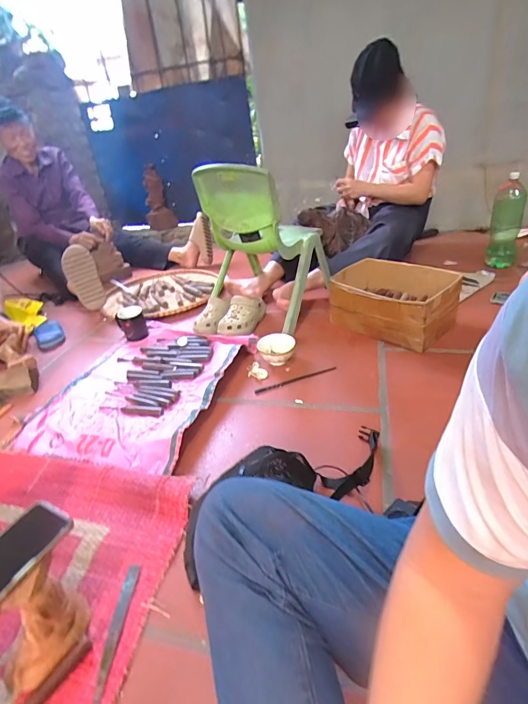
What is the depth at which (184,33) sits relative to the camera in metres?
1.831

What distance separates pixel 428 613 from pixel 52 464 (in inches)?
30.86

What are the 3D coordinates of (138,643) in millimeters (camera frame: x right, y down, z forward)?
(-175, 405, 530)

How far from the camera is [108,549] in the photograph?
0.649 metres

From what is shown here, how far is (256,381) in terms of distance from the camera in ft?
3.356

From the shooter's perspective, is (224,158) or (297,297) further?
(224,158)

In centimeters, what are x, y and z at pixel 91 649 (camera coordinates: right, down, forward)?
(-24.1, 41.5, 53.1)

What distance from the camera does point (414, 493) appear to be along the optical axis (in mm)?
687

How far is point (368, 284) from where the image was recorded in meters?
1.290

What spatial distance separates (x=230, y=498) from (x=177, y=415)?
0.502 metres

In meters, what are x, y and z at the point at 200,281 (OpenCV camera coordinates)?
(-0.273, -0.303, 1.645)

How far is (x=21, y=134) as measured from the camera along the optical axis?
1.642 meters

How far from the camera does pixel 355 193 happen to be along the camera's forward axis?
1438 millimetres

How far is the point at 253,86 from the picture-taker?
2.040m

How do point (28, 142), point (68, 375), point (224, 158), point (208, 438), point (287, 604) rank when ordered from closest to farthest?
point (287, 604)
point (208, 438)
point (68, 375)
point (28, 142)
point (224, 158)

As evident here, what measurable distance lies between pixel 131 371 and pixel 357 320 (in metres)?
0.683

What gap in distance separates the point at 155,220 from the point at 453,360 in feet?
6.300

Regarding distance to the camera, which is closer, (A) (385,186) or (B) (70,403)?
(B) (70,403)

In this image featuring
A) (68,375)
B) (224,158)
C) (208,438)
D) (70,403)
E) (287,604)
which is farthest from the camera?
(224,158)

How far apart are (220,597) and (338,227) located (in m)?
1.329

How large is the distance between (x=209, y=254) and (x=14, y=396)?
107.9 cm

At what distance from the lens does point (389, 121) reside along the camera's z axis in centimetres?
157.2
